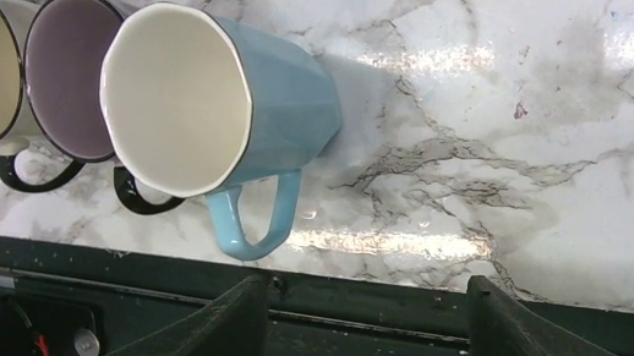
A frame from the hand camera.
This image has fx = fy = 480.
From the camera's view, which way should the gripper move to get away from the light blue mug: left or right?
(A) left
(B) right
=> B
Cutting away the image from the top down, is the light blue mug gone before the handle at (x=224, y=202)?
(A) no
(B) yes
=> B
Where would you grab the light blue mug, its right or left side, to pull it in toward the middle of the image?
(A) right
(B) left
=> A
